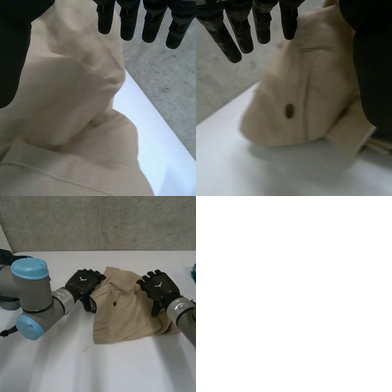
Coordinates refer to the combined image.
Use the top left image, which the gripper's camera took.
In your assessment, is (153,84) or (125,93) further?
(153,84)

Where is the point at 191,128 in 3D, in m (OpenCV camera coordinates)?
(0.329, 0.107, 0.562)

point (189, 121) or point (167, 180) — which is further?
point (189, 121)

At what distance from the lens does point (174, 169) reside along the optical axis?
15.17 inches

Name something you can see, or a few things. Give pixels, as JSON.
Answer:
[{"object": "cloth", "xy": [58, 122]}]

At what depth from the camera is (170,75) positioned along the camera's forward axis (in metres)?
0.582

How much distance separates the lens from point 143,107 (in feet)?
1.712

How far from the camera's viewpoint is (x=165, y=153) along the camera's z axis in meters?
0.408

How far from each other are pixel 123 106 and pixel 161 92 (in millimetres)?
263

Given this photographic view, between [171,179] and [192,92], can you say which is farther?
[192,92]

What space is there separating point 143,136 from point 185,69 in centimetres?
32.6

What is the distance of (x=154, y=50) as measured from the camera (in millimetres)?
604

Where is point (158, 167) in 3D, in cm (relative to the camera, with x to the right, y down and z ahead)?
(12.5, 14.5, 33.4)

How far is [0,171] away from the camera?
144mm

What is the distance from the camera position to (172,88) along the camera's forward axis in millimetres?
584

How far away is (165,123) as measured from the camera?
23.09 inches

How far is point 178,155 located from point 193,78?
10.27 inches

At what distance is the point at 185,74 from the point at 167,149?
0.278 m
